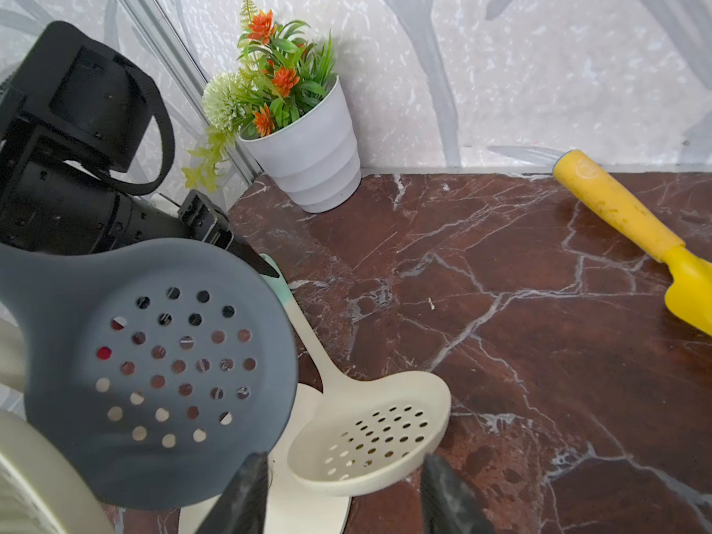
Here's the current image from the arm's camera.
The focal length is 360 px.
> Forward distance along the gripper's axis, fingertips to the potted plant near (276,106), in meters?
0.319
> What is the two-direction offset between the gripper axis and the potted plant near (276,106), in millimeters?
left 67 / up 62
